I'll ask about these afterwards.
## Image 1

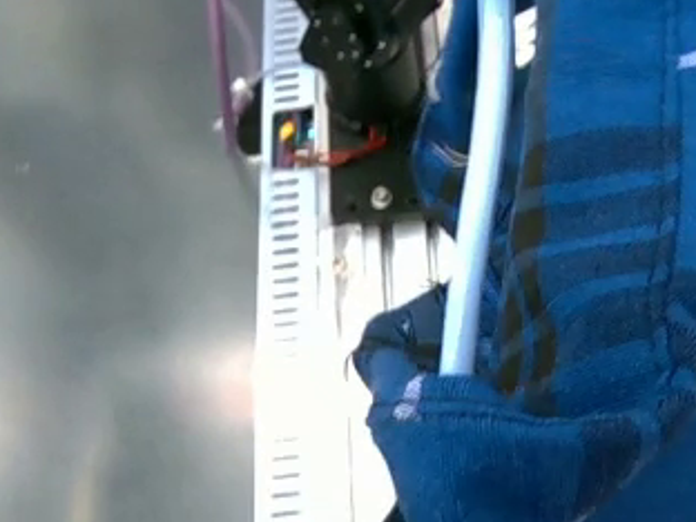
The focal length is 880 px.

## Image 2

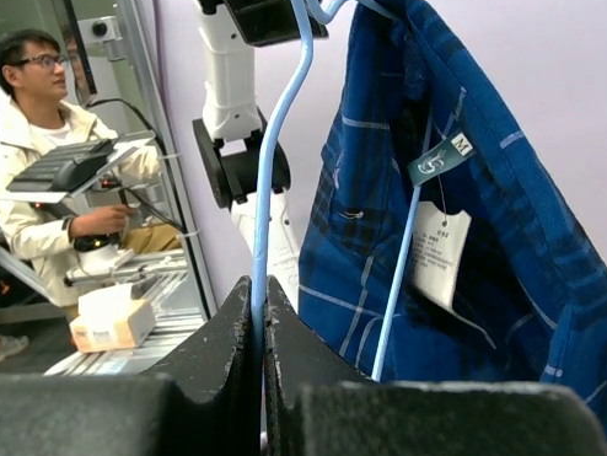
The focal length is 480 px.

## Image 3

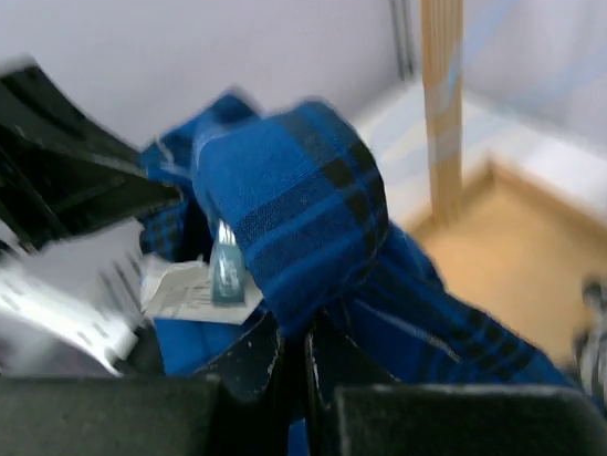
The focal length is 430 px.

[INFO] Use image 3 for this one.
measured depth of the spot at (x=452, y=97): 50.6 cm.
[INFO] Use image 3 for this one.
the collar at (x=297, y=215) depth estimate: 10.5 cm.
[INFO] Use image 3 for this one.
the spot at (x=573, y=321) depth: 55.8 cm.
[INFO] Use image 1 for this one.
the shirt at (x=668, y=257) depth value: 12.3 cm.
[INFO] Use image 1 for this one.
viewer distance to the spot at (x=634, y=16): 14.0 cm.
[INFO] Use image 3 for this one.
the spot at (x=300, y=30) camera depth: 80.3 cm.
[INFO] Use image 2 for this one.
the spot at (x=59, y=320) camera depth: 301.1 cm.
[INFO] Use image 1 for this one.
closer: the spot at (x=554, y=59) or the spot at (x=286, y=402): The spot at (x=554, y=59).
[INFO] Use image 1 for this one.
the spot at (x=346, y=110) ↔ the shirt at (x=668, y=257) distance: 48.4 cm.
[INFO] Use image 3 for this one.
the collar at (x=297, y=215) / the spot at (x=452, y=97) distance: 46.3 cm.
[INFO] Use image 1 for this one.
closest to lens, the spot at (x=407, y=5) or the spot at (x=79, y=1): The spot at (x=407, y=5).
